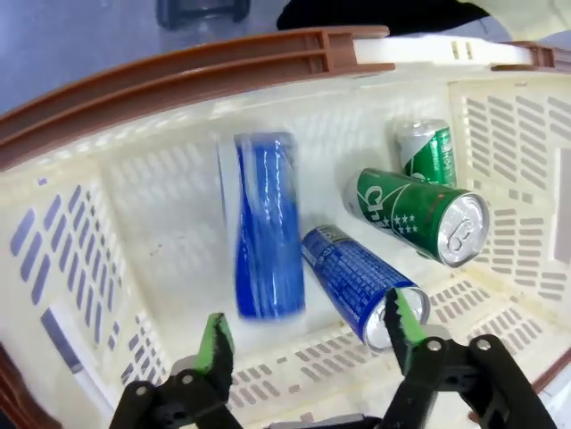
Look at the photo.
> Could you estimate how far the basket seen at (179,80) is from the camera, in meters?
0.064m from the camera.
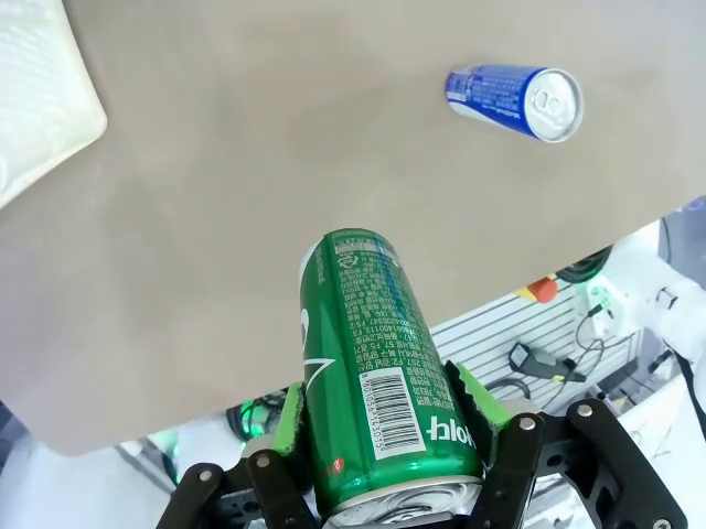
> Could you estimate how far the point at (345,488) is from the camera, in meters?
0.088m from the camera.
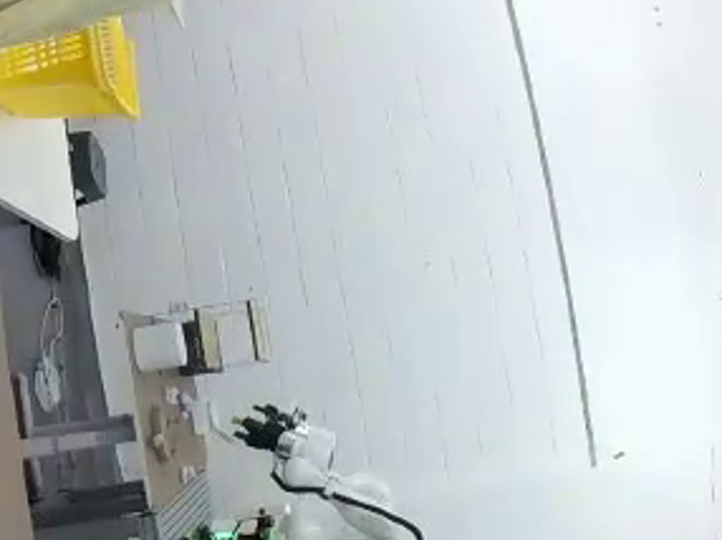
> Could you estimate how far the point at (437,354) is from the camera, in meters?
4.357m from the camera.
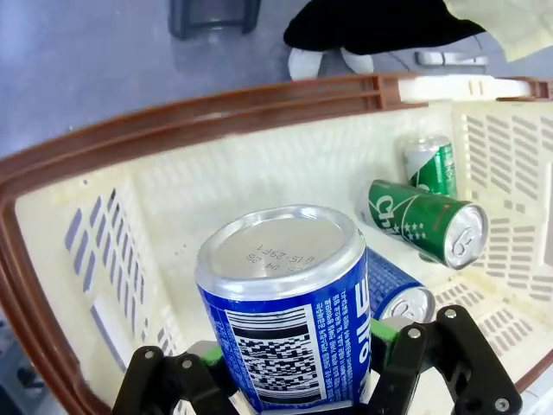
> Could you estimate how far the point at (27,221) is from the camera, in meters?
0.082m from the camera.
